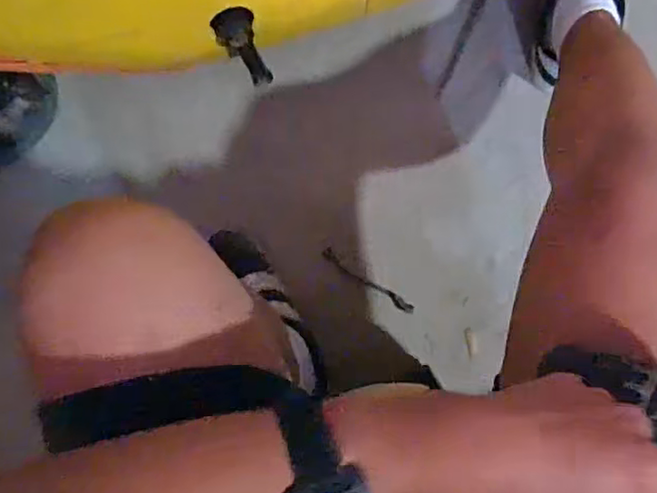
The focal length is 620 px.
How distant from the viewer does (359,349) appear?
0.808m

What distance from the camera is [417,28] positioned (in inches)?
33.79

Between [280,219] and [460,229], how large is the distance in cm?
24.1

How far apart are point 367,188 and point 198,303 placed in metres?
0.508

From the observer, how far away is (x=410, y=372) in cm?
79.7

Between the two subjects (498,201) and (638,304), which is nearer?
(638,304)

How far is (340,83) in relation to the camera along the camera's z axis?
2.822 feet

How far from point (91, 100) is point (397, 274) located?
444 mm

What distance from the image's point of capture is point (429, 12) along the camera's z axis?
2.804 feet

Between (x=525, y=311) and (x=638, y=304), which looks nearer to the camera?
(x=638, y=304)

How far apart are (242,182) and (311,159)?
9.8cm

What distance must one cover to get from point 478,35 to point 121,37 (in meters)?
0.483

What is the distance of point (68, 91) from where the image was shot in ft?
2.578

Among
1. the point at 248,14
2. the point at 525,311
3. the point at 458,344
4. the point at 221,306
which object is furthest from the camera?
the point at 458,344

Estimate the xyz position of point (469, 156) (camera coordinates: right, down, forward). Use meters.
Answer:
(0.192, -0.121, 0.839)

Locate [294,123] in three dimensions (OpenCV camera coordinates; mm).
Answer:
(-45, -164, 854)

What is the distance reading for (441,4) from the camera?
0.851 metres

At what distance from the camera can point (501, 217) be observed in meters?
0.816

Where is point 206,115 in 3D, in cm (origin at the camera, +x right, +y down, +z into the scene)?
(-16.7, -17.9, 88.2)

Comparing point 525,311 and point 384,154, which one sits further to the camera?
point 384,154

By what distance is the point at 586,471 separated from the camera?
0.274 metres

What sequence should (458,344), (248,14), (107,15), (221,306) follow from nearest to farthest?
(221,306), (107,15), (248,14), (458,344)

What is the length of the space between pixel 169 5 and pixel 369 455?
0.434 meters
